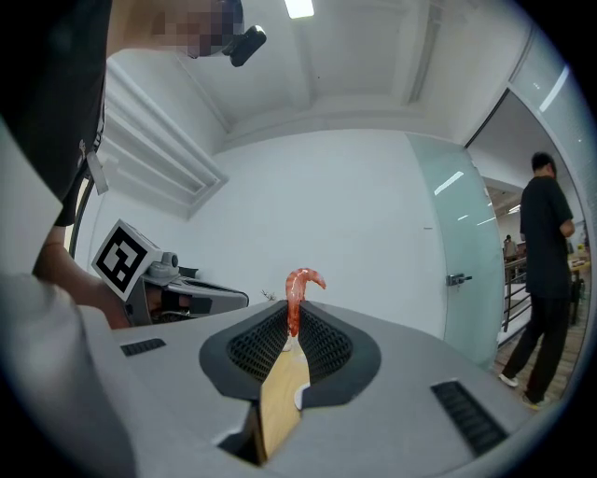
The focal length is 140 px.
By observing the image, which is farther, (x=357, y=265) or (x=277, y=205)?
(x=277, y=205)

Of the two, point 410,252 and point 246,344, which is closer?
point 246,344

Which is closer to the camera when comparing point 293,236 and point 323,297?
point 323,297

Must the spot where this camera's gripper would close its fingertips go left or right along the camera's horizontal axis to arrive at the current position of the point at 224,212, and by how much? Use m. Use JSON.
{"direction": "left", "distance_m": 0.699}

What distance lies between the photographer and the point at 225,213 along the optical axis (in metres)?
1.260

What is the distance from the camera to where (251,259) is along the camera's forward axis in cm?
109.6

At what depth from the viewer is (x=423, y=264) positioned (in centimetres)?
80.5

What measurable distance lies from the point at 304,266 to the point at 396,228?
2.425ft

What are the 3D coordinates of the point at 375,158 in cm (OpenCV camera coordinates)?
(69.4, -69.0, 106.3)

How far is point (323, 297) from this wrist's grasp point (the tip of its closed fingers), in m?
0.912

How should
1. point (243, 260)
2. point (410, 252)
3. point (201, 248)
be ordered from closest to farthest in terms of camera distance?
point (410, 252) → point (243, 260) → point (201, 248)

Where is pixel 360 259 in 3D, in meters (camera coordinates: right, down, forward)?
(0.440, 0.161, 0.923)

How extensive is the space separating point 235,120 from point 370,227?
2.443 meters

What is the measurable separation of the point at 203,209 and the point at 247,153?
2.561ft

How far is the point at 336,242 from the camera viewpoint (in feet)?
3.234

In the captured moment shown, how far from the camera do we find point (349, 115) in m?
1.446

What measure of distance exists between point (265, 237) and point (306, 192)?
494 millimetres

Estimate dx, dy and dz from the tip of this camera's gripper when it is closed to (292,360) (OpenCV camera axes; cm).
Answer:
(-1.3, 47.7, 37.5)

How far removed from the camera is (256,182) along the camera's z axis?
4.125 feet

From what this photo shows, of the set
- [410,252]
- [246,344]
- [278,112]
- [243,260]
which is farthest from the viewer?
[278,112]

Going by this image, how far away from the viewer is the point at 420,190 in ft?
3.008

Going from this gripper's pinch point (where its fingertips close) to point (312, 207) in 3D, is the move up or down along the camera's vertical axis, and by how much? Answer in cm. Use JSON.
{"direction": "up", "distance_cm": 27.3}

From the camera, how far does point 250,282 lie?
1053 mm

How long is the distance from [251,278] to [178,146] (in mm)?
1282

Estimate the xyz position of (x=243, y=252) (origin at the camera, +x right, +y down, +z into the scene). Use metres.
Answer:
(-0.443, 0.138, 1.124)

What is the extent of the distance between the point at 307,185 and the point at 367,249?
696 millimetres

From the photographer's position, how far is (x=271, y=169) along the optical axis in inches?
49.41
